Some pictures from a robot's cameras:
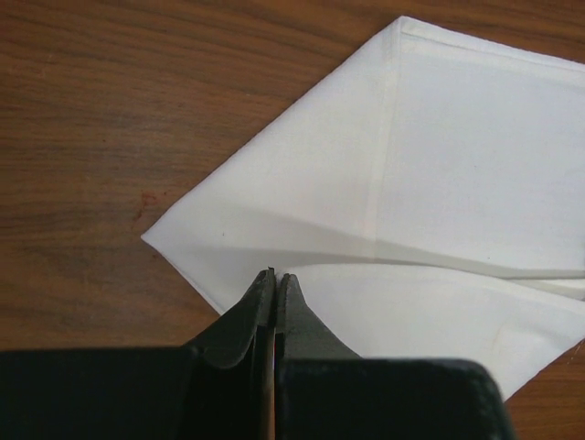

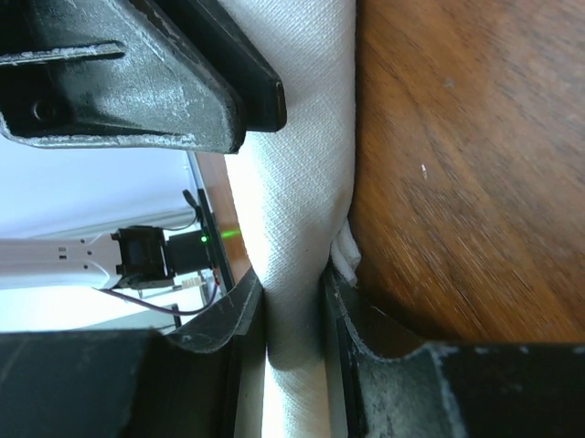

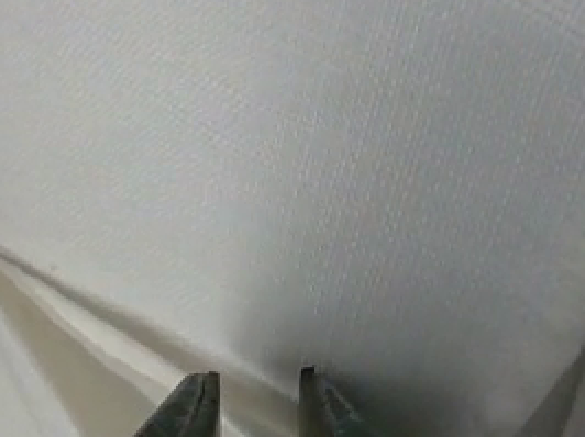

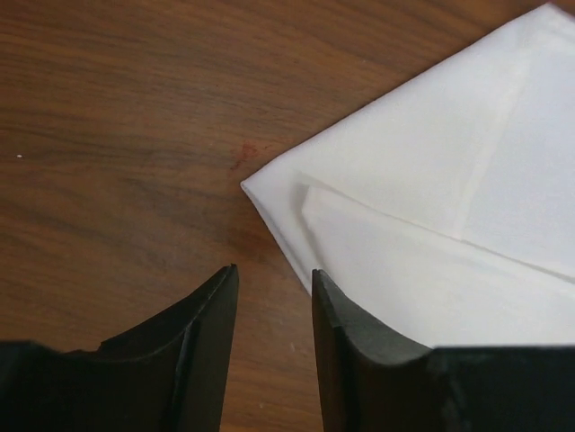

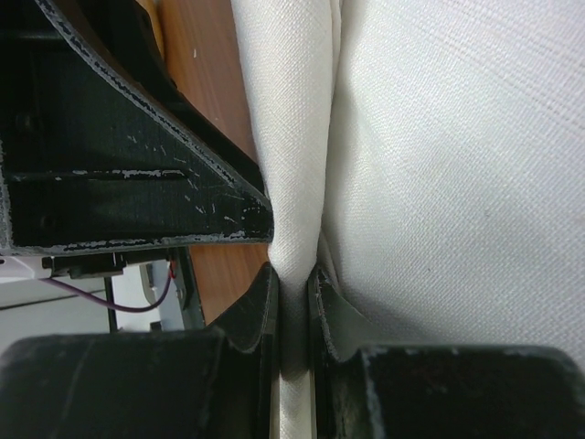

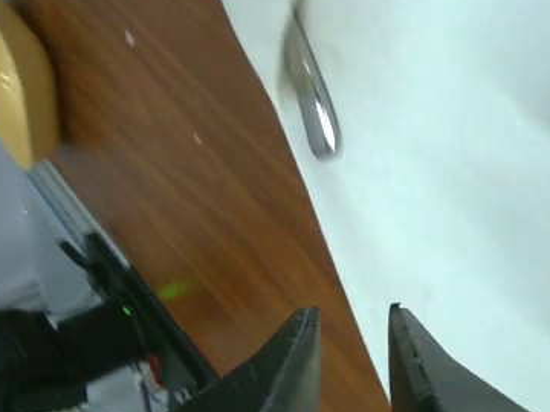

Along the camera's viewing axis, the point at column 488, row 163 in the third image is 114 millimeters out.
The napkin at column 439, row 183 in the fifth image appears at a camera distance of 91 millimeters.
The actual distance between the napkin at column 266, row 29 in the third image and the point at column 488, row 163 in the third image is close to 38 millimeters.
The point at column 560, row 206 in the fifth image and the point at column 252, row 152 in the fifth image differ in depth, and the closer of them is the point at column 560, row 206 in the fifth image.
